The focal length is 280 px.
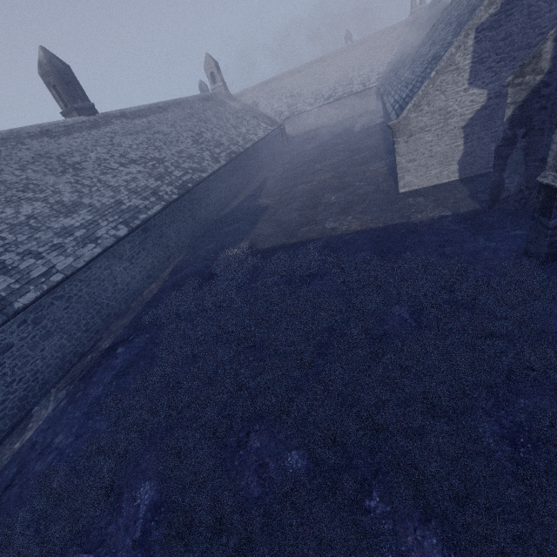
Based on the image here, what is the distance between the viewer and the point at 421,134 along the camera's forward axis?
12.5m

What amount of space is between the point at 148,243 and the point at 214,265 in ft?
14.8

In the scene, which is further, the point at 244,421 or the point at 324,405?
the point at 244,421

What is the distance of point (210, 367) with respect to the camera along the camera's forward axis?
798cm

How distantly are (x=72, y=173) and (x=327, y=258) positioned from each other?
1454 cm

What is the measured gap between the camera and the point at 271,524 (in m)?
4.62

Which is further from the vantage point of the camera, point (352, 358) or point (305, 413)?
point (352, 358)

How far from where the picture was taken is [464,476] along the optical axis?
172 inches

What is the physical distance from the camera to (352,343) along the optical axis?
7.02 metres

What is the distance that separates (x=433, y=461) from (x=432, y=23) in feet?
97.4

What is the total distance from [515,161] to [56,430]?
54.6 feet

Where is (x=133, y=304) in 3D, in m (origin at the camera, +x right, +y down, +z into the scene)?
(-7.11, 1.26, 13.66)

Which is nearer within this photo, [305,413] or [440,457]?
[440,457]

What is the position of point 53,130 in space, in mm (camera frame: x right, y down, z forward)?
(-13859, -9141, 17156)

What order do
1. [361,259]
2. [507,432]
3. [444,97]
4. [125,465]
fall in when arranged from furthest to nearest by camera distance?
[444,97], [361,259], [125,465], [507,432]

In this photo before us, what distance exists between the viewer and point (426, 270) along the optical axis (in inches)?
335

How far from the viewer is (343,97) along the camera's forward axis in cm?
4219

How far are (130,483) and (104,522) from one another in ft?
2.34

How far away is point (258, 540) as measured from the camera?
452 cm

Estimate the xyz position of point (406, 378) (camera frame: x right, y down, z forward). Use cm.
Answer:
(264, 206, 577)

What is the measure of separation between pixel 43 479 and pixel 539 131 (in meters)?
16.4

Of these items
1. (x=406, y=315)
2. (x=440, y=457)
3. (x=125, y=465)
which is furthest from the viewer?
(x=406, y=315)

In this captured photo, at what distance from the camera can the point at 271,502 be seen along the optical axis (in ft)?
16.5
